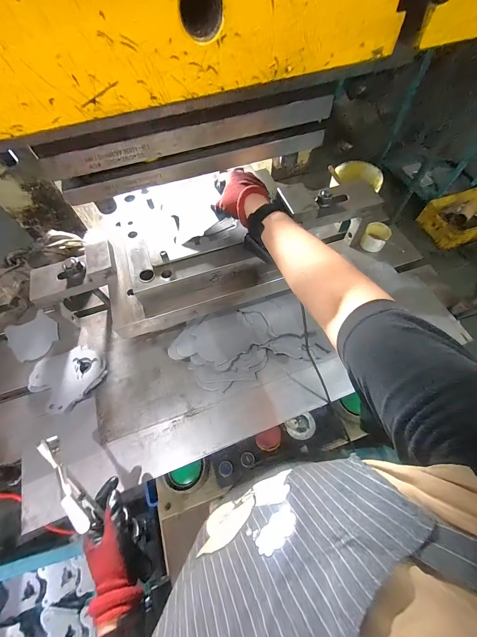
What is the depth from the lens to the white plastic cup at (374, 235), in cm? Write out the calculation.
Edge pixels: (384, 223), (365, 251)
True size across the view ≈ 9.4 cm
Apparent size = √((384 - 365)² + (251 - 223)²) = 34 px
Focal length ≈ 260 px
Depth = focal length × true size / apparent size = 260 × 9.4 / 34 = 71.9 cm
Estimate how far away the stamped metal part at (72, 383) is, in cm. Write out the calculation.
Edge pixels: (48, 411), (102, 359)
True size across the view ≈ 16.9 cm
Apparent size = √((102 - 48)² + (411 - 359)²) = 75 px
Depth = focal length × true size / apparent size = 260 × 16.9 / 75 = 58.6 cm
